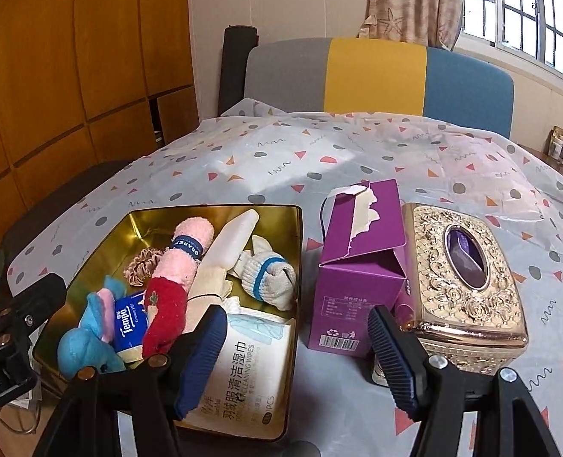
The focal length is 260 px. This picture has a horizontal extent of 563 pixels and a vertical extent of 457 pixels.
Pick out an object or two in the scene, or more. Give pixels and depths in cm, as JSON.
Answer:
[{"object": "ornate gold tissue box", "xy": [465, 281], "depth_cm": 16.5}, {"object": "wet wipes pack", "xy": [247, 370], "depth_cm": 18.4}]

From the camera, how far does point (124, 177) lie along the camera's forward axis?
65.0 cm

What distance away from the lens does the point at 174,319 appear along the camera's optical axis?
0.205 m

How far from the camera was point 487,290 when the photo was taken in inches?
6.08

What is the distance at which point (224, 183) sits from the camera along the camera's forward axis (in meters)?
0.502

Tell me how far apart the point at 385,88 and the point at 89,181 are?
3.578 ft

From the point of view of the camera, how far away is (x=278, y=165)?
0.557 metres

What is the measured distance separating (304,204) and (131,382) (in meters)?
0.410

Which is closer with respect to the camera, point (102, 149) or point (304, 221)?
point (304, 221)

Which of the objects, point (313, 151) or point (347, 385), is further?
point (313, 151)

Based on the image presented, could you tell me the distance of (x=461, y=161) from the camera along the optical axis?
0.525 m

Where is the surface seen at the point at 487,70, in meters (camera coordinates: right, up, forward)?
(0.771, 0.622, 0.633)

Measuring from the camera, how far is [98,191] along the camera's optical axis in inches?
23.92

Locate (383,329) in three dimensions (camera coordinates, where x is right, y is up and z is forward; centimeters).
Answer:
(3.8, -3.8, 8.8)

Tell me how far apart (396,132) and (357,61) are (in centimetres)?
34.8

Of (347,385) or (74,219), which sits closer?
(347,385)

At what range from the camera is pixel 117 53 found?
2.725 feet

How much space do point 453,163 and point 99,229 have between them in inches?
32.17
